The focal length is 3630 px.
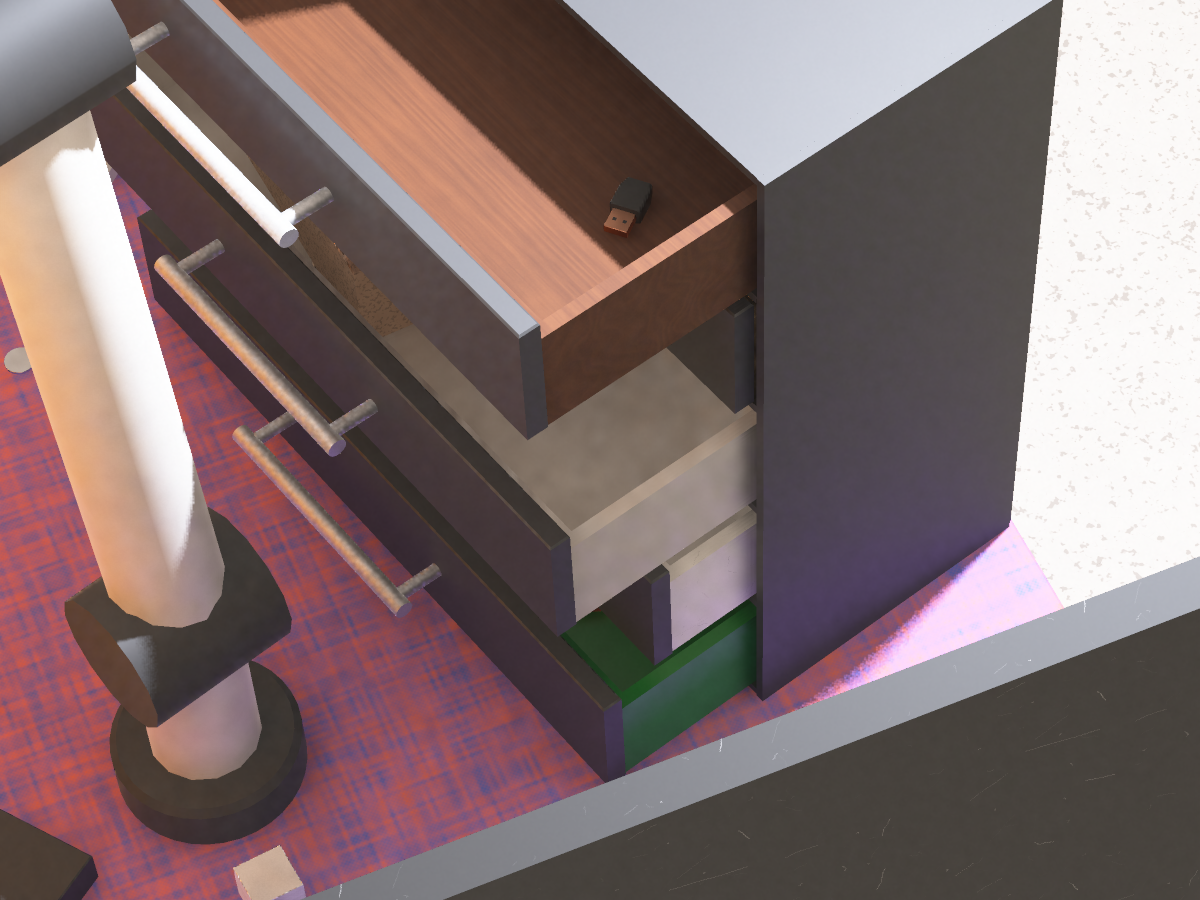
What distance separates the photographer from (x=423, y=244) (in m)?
1.634

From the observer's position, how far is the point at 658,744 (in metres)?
1.967

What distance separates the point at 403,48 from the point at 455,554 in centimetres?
29.7

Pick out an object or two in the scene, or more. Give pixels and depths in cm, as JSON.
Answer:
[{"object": "USB stick", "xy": [628, 206], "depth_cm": 172.7}]

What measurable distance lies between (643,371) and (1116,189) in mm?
1473

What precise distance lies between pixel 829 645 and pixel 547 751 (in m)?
0.167

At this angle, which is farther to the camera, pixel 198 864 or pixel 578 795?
pixel 198 864

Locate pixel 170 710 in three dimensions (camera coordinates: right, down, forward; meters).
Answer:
(-0.217, 0.132, 1.837)

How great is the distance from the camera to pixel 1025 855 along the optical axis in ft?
4.610

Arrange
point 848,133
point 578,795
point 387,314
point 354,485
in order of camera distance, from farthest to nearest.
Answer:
point 354,485 > point 387,314 > point 848,133 > point 578,795

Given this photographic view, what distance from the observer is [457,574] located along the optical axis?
197.0 centimetres

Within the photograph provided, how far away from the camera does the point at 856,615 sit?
1.999 meters

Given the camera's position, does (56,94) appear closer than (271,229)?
Yes

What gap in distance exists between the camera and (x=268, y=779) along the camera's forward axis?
1.933 meters

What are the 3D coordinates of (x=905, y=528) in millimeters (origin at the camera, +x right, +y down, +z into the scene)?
(166, 43, 1967)

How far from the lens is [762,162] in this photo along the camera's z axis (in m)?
1.644

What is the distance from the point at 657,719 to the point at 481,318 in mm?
389

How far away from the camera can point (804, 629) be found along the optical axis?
196.7 centimetres
